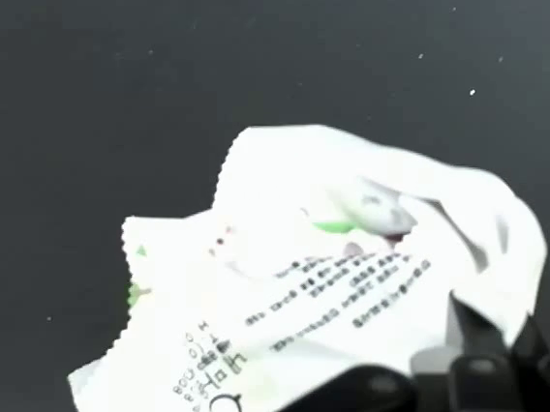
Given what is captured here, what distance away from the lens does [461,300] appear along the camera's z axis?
0.511 ft

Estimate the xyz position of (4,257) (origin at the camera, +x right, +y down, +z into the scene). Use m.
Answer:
(-0.165, 0.033, 0.461)

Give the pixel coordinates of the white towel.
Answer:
(318, 292)

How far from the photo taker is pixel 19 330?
0.474m

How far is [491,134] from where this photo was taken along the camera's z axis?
0.409 meters

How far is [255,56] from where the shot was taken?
411mm

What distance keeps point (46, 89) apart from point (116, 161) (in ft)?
0.177

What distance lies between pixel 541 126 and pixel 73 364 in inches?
13.07

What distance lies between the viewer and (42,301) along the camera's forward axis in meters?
0.467

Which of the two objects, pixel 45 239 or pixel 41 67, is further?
pixel 45 239

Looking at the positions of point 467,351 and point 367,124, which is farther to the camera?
point 367,124

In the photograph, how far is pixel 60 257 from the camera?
45.7 centimetres

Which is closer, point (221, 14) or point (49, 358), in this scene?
point (221, 14)

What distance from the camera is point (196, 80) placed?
0.418m

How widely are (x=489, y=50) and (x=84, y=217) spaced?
0.259 metres

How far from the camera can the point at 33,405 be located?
0.489 meters

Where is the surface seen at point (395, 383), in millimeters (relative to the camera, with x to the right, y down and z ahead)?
(20, 30, 117)

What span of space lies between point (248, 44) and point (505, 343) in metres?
0.304
